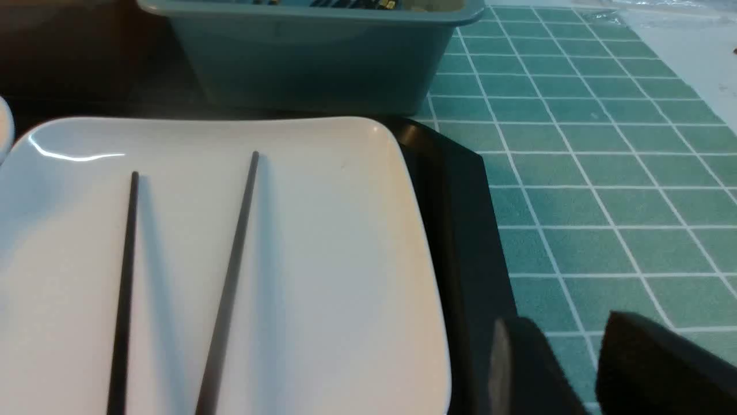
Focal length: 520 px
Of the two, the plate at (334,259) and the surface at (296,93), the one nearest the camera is the plate at (334,259).
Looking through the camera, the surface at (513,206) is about 34.2 cm away.
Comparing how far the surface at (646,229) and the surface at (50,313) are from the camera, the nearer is the surface at (50,313).
